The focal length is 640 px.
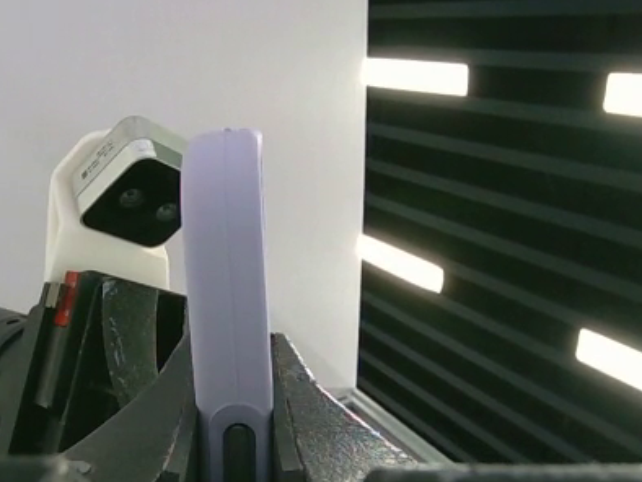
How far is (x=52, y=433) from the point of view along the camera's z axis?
22.4 cm

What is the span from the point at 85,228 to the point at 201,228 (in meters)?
0.18

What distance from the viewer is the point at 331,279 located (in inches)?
35.42

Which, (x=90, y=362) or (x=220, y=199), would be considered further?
(x=90, y=362)

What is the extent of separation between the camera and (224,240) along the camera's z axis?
0.09 metres

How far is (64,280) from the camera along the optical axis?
0.25m

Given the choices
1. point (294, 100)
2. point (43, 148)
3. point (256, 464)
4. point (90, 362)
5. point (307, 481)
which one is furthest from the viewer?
point (294, 100)

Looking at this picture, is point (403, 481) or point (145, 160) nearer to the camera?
point (403, 481)

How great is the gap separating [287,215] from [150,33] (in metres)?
0.28

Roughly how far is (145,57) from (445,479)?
73.3 cm

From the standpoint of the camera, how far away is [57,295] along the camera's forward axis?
23.9 centimetres

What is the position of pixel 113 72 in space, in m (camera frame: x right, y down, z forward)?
(-0.228, -0.185, 0.689)

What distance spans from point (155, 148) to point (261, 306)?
0.17 meters

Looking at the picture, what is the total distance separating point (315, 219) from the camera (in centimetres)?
86.3

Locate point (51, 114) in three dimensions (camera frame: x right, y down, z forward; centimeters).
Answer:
(-29.0, -13.6, 66.5)

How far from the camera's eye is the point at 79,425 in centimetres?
22.6

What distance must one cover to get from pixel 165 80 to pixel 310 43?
0.19m

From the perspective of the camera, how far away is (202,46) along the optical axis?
735 millimetres

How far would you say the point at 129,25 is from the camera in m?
0.69

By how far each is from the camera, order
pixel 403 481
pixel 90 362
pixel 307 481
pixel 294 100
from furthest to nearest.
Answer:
pixel 294 100, pixel 90 362, pixel 307 481, pixel 403 481

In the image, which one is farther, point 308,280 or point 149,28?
point 308,280

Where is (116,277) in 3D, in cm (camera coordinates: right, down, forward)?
(-7.9, 1.4, 24.1)
